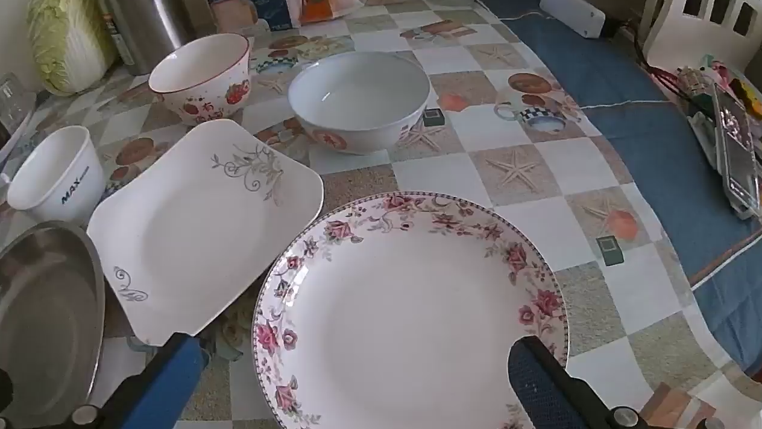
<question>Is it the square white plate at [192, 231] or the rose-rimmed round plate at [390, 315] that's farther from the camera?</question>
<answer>square white plate</answer>
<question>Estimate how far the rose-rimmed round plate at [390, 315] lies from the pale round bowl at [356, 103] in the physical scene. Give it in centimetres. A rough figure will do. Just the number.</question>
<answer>19</answer>
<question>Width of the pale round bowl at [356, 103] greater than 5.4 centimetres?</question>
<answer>yes</answer>
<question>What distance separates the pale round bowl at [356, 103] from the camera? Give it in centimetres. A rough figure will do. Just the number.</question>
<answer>31</answer>
